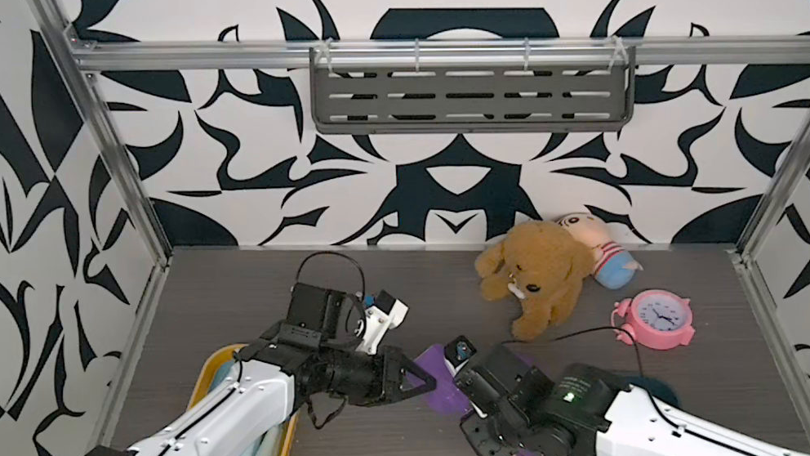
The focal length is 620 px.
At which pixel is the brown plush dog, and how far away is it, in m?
(541, 267), 0.970 m
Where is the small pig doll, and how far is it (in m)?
(616, 267), 1.119 m
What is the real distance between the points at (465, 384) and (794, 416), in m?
0.69
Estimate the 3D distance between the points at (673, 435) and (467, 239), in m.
0.80
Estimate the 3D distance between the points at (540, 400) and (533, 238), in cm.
42.3
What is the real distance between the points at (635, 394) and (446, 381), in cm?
18.5
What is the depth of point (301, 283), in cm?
72.0
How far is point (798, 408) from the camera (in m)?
1.03
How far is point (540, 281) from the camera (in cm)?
97.2
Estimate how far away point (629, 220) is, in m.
1.24
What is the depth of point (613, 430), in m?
0.53
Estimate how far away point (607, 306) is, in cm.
113.3
